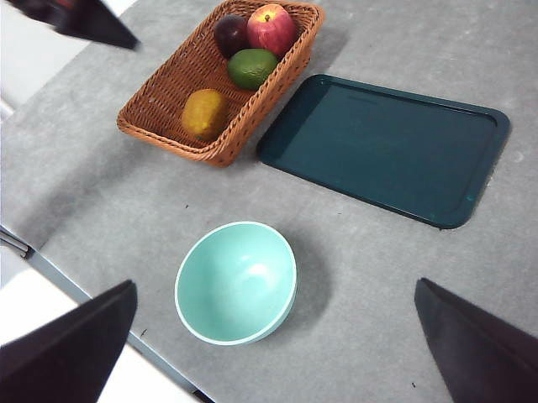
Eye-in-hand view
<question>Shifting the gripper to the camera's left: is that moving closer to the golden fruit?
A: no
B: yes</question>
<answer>B</answer>
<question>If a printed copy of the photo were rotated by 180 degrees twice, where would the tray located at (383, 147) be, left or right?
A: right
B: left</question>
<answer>A</answer>
